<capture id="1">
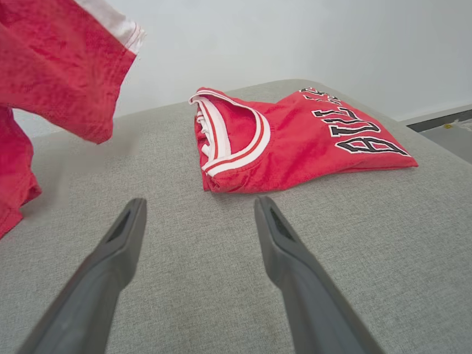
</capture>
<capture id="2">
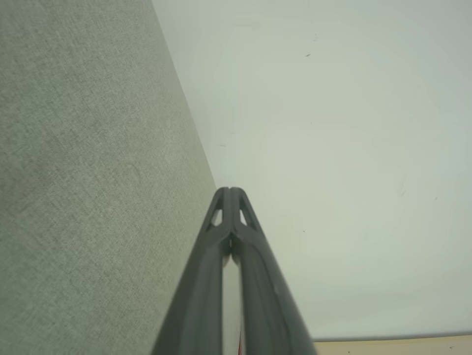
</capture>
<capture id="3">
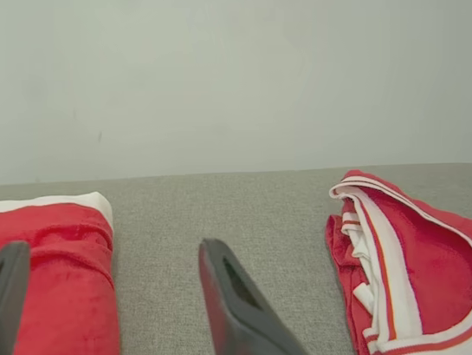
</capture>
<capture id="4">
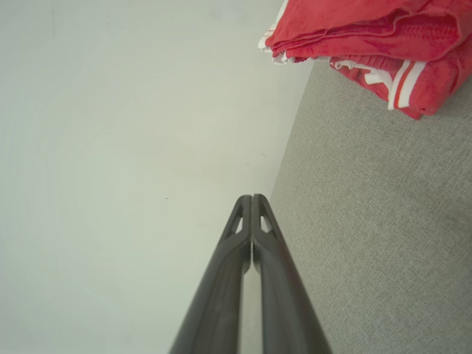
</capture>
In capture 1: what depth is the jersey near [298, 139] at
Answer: Roughly 28.1 cm.
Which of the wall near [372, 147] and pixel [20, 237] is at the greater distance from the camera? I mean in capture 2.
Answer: That's the wall near [372, 147].
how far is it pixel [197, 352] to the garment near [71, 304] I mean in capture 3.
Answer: Best guess: 7.9 cm.
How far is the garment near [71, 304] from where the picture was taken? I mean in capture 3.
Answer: Roughly 22.1 cm.
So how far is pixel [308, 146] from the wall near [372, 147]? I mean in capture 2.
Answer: Best guess: 16.5 cm.
